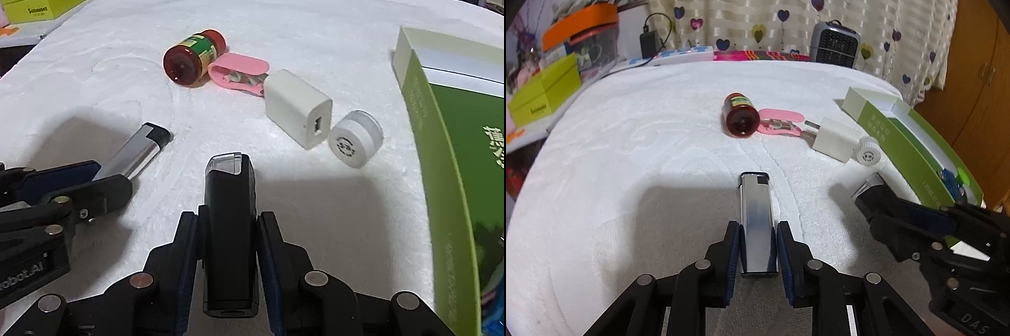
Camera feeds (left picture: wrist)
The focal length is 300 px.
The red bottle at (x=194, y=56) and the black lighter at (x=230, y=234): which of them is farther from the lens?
My answer is the red bottle.

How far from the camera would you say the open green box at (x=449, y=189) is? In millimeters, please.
Maybe 108 mm.

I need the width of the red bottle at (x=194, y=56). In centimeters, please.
Looks like 3.3 cm.

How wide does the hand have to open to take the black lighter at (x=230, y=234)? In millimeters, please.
Maybe 18 mm.

